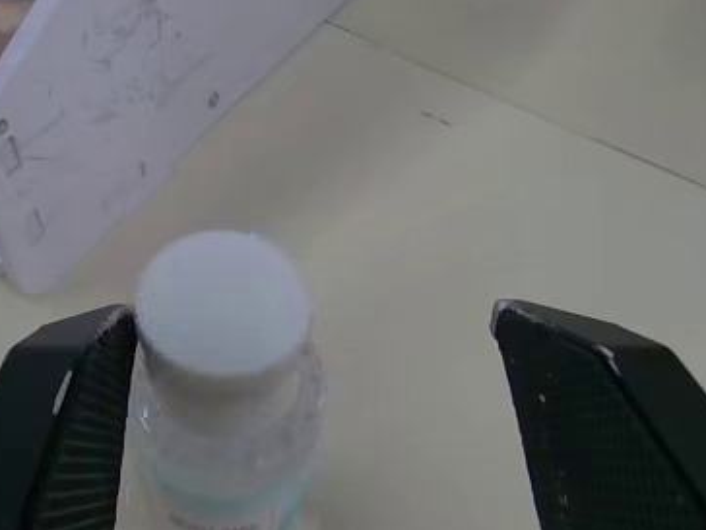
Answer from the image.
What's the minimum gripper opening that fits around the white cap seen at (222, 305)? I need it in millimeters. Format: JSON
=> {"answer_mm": 21}
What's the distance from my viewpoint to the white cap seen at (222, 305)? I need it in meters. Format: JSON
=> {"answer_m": 0.094}
